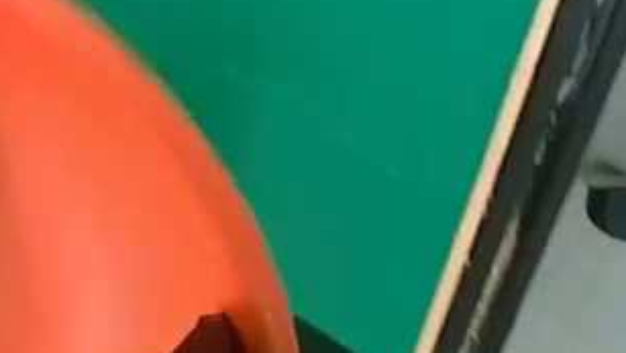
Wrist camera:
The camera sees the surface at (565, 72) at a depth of 17.1 centimetres.
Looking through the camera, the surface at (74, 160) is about 11.5 centimetres away.
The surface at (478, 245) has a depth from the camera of 18.4 centimetres.
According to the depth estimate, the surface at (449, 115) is 16.5 centimetres from the camera.
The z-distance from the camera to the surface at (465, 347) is 19.6 centimetres.
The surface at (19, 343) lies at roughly 13.3 centimetres from the camera.
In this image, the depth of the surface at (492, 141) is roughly 17.2 centimetres.
